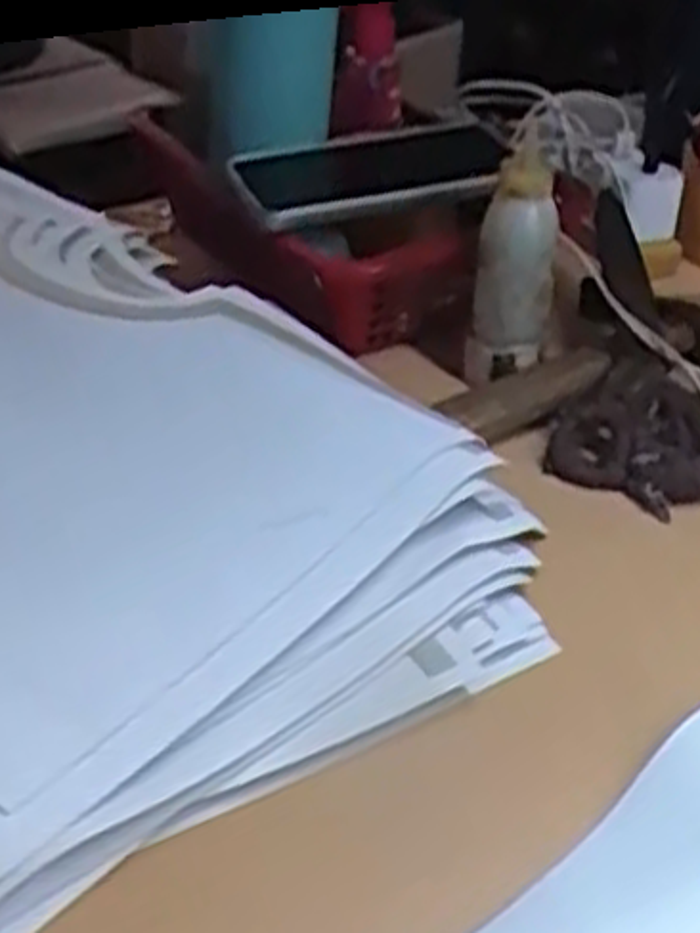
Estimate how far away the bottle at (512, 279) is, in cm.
70.2
